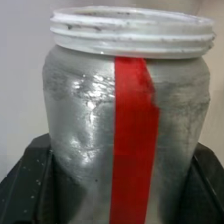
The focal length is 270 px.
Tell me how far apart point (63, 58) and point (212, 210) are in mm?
51

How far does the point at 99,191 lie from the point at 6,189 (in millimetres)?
23

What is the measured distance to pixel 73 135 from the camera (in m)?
0.06

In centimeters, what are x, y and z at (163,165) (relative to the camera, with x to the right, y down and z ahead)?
(1.2, 1.3, 6.4)

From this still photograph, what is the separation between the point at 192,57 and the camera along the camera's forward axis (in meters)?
0.07

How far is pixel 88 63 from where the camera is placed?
2.43 inches

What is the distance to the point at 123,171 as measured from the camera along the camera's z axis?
0.06m

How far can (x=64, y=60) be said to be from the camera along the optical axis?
0.215 feet

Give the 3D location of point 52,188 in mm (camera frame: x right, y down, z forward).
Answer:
(-17, 22, 73)

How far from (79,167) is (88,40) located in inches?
1.21

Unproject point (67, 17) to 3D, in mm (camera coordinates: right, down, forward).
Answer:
(-11, -23, 64)

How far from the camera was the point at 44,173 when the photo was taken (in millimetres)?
67

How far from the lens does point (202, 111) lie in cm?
6.9

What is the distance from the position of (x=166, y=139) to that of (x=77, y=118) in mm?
21

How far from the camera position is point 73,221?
73 mm

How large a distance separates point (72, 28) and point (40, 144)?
1.35 inches

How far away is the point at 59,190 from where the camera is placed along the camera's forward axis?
0.243 feet
